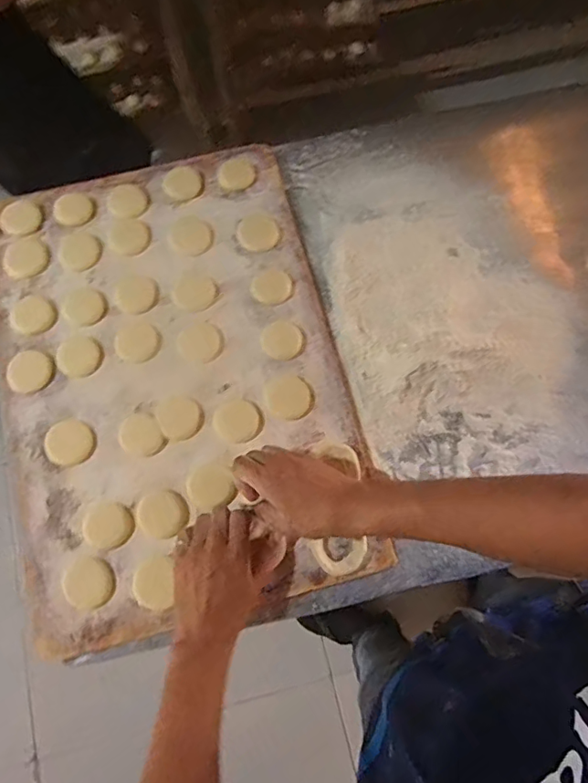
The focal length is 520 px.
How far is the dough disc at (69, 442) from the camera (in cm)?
63.6
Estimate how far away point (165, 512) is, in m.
0.613
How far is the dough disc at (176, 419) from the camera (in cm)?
63.9
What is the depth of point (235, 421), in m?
0.637
